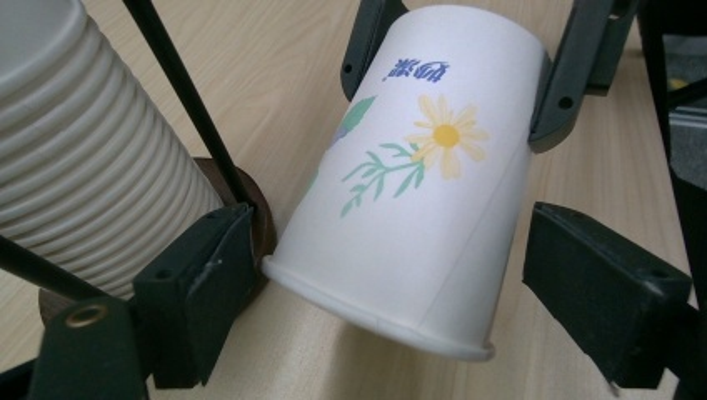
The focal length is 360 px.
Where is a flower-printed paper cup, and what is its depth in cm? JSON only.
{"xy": [391, 254], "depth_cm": 7.2}
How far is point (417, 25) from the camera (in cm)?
9.5
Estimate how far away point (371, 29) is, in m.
0.115
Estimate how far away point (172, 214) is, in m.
0.131
